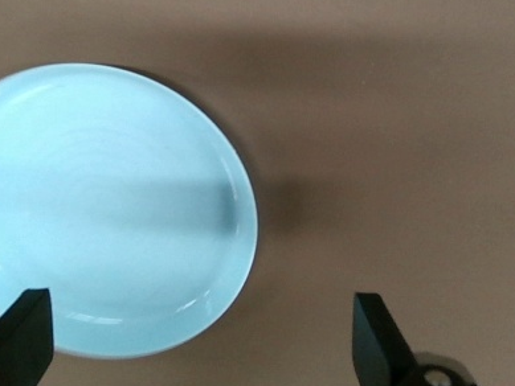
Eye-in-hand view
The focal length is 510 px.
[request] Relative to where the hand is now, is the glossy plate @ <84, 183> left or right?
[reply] left
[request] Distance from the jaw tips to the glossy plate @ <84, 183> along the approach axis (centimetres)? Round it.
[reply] 13
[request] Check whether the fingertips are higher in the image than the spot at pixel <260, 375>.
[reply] yes
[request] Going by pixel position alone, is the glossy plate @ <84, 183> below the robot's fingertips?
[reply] no
